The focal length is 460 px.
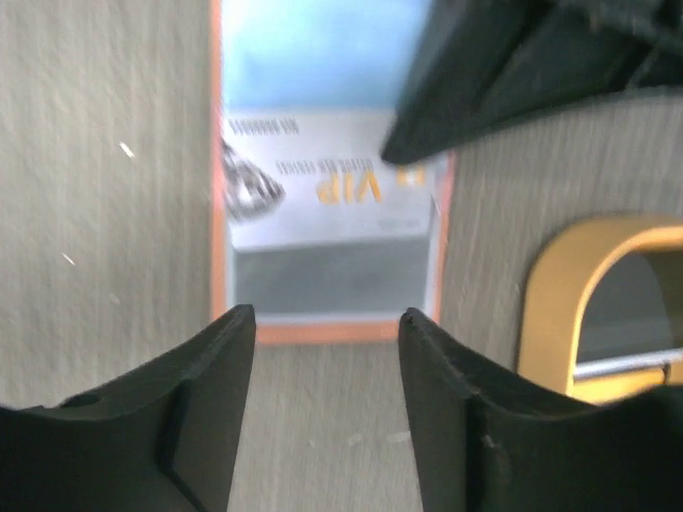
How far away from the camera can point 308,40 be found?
0.179 metres

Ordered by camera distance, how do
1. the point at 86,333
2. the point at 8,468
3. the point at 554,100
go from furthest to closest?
1. the point at 86,333
2. the point at 554,100
3. the point at 8,468

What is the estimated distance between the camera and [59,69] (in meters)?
0.163

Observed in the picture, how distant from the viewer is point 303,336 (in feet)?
0.699

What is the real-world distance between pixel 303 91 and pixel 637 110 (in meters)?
0.163

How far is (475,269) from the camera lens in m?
0.226

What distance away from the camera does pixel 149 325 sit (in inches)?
7.65

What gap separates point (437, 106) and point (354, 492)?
0.198 meters

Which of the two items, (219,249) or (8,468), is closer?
(8,468)

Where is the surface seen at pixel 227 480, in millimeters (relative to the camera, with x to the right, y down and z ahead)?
(-26, 52, 105)

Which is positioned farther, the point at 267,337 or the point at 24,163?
the point at 267,337

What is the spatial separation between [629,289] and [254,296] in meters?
0.183

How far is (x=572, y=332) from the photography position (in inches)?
7.64

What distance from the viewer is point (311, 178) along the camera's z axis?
0.195 m

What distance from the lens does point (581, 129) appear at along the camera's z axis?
220 mm

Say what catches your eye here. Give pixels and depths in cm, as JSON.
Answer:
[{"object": "tan-rimmed tray", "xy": [549, 277], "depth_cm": 21.2}, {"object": "card holder", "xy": [313, 64], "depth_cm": 18.3}, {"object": "pale credit card", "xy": [334, 192], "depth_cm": 19.9}]

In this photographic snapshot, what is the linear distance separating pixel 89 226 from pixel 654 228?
23.0 centimetres

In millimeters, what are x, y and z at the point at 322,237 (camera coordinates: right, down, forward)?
(-8, -8, 203)
